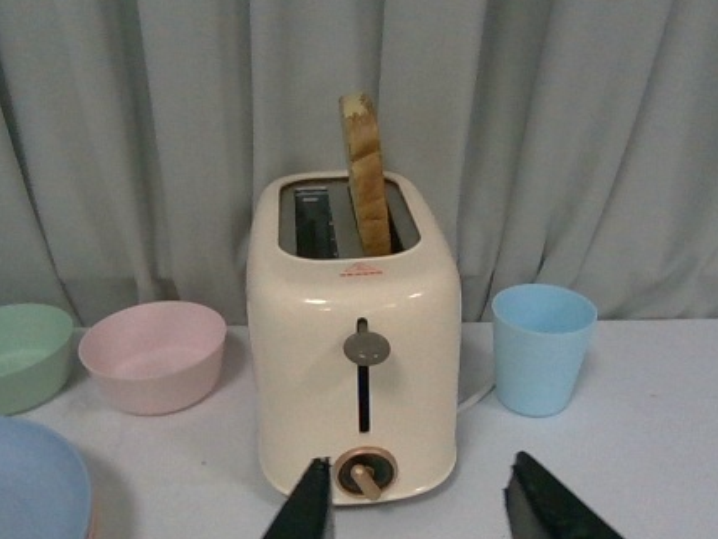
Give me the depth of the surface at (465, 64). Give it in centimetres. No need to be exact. 50 centimetres
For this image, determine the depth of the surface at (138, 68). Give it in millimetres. 512 millimetres
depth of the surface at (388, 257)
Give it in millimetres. 399 millimetres
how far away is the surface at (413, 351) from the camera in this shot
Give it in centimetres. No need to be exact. 38 centimetres
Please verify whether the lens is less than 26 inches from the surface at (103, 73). yes
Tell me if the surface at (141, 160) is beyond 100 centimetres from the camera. no
